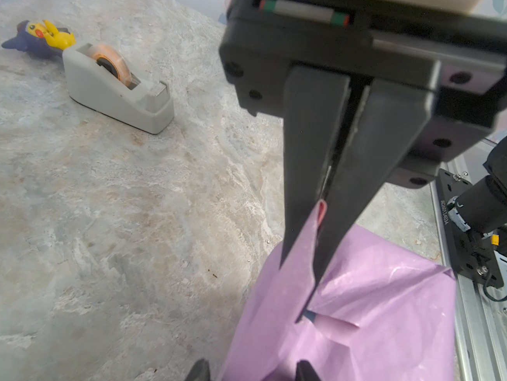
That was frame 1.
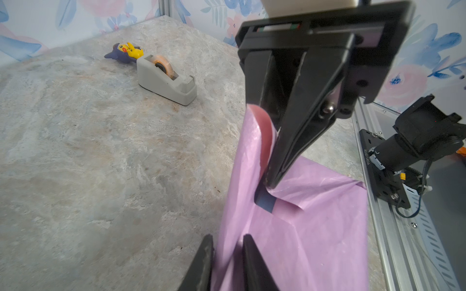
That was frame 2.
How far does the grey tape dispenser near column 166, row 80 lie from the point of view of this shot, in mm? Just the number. 324
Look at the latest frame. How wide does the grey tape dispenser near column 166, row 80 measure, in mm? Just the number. 59
